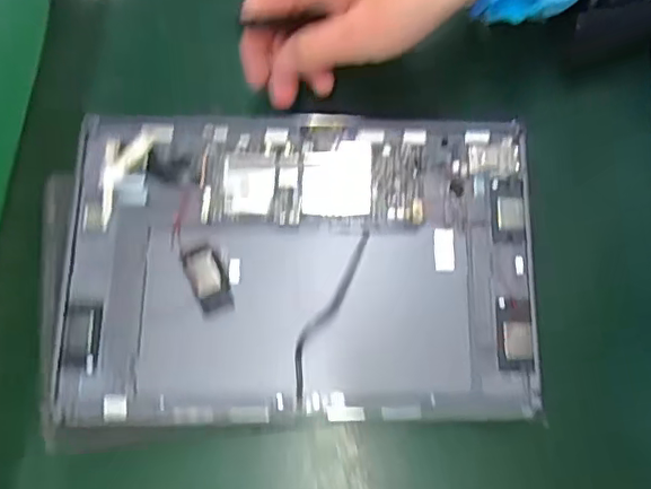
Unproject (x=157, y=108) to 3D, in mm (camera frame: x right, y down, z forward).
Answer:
(-103, -84, 409)

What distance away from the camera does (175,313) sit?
1.164ft

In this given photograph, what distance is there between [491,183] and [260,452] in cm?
19.9

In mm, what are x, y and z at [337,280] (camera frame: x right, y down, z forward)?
(7, 20, 357)

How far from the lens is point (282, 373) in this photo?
344 mm

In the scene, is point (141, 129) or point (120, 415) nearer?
point (120, 415)

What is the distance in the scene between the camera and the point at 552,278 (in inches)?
19.28

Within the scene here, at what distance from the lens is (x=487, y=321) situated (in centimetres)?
34.7

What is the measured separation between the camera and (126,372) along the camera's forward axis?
1.138 feet

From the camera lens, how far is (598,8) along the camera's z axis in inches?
14.33

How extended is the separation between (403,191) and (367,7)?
0.330 ft

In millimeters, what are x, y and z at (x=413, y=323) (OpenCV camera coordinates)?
(49, 44, 351)

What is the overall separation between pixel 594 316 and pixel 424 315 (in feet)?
0.68

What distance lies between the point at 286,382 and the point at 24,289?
16.3cm

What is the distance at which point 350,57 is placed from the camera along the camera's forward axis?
1.120 ft

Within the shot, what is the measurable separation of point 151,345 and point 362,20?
0.20 metres

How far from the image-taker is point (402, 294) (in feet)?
1.17

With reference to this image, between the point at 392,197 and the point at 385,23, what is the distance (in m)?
0.09

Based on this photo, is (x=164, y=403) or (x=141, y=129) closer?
(x=164, y=403)

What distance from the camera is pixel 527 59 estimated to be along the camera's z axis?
0.39 metres
